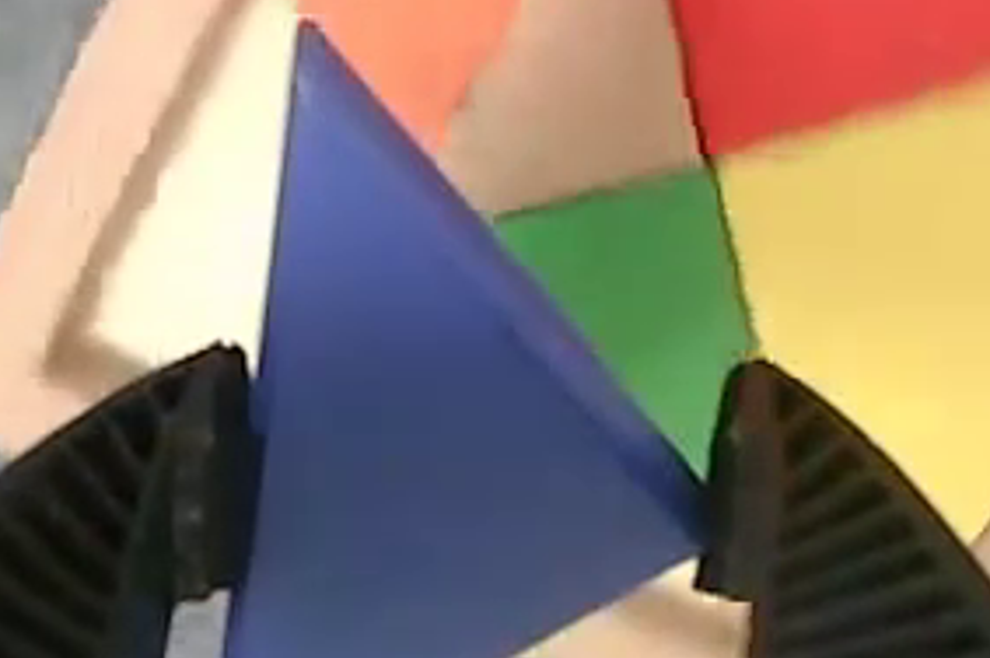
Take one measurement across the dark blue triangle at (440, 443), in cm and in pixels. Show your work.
True size ≈ 3.3 cm
Endpoints: (252, 421), (687, 472)
Size in pixels = √((687 - 252)² + (472 - 421)²) = 438 px
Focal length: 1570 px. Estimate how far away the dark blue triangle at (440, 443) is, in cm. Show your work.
Distance from the camera = focal length × true size / size in pixels = 1570 × 3.3 / 438 = 11.8 cm
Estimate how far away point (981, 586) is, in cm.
10.0
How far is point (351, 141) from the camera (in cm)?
10.7
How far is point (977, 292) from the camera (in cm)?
16.6
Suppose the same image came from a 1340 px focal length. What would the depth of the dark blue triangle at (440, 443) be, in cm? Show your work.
Distance from the camera = focal length × true size / size in pixels = 1340 × 3.3 / 438 = 10.1 cm
